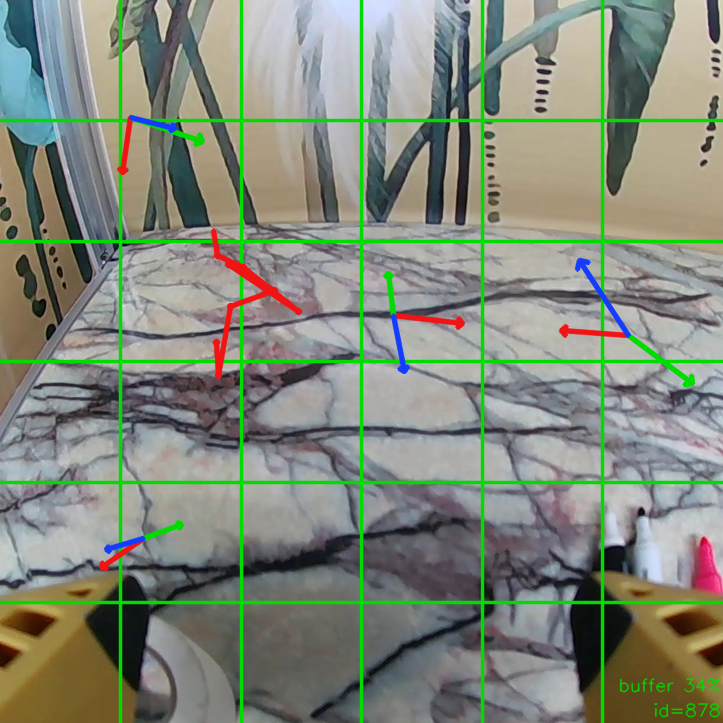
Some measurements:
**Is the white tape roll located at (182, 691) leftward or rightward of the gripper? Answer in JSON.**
{"value": "left"}

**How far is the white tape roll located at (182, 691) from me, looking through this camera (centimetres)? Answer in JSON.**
{"value_cm": 13.0}

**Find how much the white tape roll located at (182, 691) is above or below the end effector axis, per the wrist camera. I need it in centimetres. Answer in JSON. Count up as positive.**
{"up_cm": -7.5}

